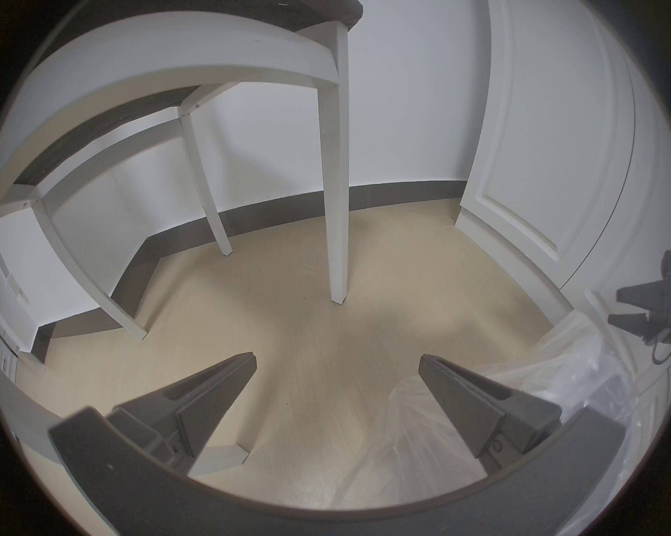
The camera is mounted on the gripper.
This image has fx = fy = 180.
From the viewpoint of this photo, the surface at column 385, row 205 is 26.8 inches away.
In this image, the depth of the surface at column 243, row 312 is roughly 14.0 inches.
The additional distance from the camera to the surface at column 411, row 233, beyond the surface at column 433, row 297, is 6.8 inches.
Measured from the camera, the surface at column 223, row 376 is 2.5 inches away.
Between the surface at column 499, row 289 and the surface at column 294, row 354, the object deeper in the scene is the surface at column 499, row 289.
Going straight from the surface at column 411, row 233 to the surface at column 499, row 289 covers 12.2 inches.
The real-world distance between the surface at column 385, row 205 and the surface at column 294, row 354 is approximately 24.3 inches.
